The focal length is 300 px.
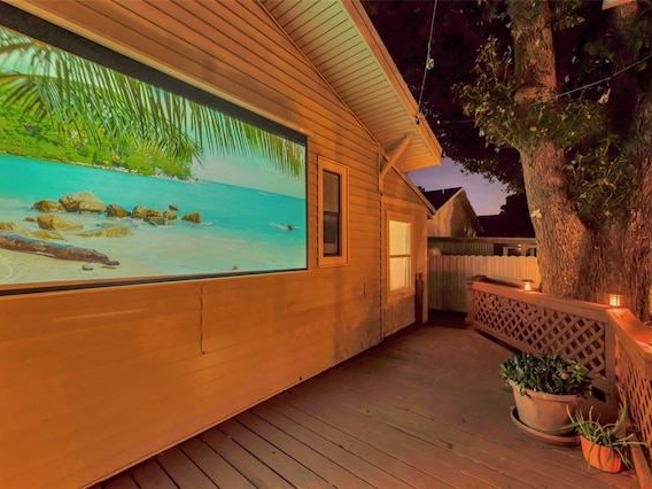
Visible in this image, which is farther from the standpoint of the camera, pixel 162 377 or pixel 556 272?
pixel 556 272

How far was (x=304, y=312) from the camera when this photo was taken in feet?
12.5

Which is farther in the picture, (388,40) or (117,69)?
(388,40)

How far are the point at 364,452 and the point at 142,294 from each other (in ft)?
7.16

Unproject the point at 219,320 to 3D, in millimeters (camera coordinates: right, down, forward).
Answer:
(-1018, 728, 2834)

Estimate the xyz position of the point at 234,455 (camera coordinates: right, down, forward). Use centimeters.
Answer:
(-75, 172, 243)

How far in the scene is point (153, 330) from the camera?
2.35 meters

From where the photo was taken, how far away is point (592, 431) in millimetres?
2354

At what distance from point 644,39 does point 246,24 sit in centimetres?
606

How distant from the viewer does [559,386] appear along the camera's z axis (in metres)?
2.62

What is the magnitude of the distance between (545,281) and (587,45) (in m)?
4.24

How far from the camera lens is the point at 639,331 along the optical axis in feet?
8.91

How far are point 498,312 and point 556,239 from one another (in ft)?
6.06

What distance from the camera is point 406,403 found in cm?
328

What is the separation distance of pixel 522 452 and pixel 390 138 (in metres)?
4.73

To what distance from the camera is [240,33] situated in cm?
307

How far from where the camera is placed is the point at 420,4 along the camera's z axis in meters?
7.11

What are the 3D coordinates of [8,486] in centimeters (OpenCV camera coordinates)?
(-182, 139, 169)

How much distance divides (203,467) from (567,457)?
2.88 m

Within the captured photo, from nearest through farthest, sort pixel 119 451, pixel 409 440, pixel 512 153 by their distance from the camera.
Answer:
pixel 119 451 < pixel 409 440 < pixel 512 153

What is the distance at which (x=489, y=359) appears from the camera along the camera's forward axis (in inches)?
183

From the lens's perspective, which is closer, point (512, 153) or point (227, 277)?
point (227, 277)

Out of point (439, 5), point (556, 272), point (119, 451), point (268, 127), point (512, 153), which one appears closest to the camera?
point (119, 451)
